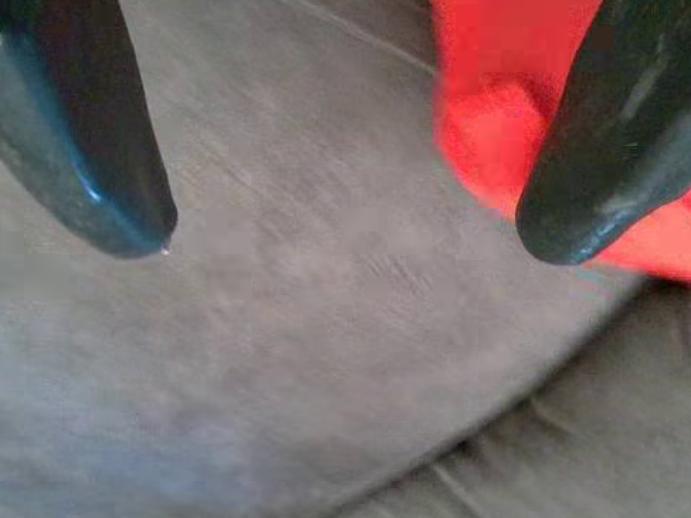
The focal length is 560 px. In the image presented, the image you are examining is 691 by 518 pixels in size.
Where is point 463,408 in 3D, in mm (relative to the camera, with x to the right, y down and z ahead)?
(76, 96, 358)

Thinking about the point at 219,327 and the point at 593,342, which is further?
the point at 593,342

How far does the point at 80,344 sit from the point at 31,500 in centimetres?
18.8

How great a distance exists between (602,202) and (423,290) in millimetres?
200

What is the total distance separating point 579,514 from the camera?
1.092 ft

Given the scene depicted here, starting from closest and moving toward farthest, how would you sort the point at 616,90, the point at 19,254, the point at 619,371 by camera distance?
the point at 616,90, the point at 19,254, the point at 619,371

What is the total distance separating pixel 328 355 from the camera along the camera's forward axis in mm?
290

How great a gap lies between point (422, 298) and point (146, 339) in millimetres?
133

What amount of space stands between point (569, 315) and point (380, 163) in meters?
0.154

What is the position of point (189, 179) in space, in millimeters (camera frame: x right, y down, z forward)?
(-61, -31, 218)

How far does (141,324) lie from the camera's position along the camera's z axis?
253 mm

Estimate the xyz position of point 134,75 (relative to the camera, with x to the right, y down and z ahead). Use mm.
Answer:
(-30, -26, 81)

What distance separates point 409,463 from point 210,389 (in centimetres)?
19.2

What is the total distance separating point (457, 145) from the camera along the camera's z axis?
0.109 metres

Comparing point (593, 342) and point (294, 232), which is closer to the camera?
point (294, 232)

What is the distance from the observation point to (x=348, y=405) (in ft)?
1.070

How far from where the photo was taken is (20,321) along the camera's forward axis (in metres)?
0.240

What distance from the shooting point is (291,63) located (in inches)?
8.64

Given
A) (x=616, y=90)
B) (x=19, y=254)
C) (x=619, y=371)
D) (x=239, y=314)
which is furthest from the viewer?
(x=619, y=371)

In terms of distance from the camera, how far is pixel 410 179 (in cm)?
24.5

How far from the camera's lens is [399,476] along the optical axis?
443mm

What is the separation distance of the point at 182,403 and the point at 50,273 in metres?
0.104
